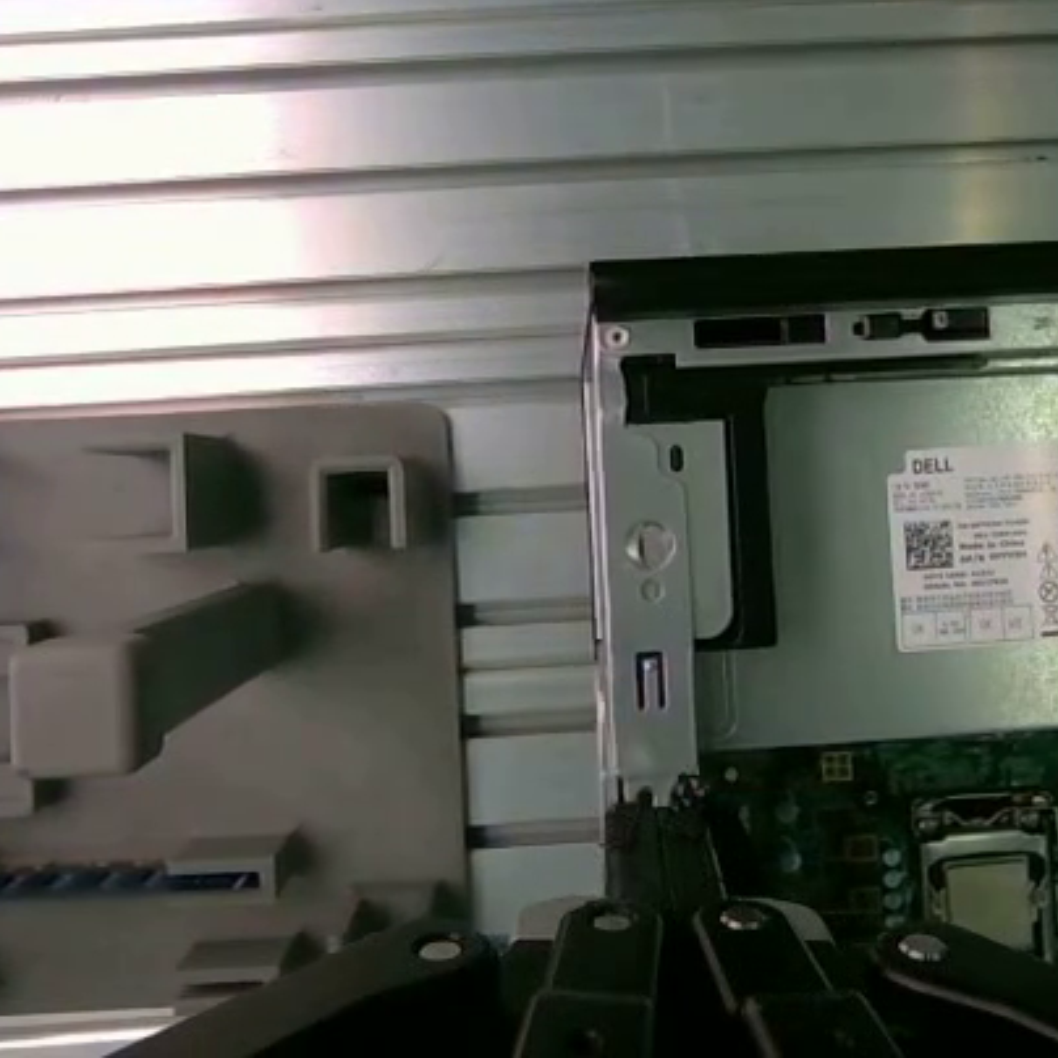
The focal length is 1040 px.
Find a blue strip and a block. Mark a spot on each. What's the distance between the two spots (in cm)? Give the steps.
Blue strip: pixel (58, 875), depth ≈ 35.1 cm
Block: pixel (362, 718), depth ≈ 36.5 cm
Gap across the image ≈ 11.3 cm
Depth gap = 36.5 − 35.1 = 1.4 cm
Straight-line distance = √(gap across the image² + depth gap²) = √(11.3² + 1.4²) = 11.4 cm
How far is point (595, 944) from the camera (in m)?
0.105
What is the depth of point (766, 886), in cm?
35.4
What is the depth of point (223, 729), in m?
0.364
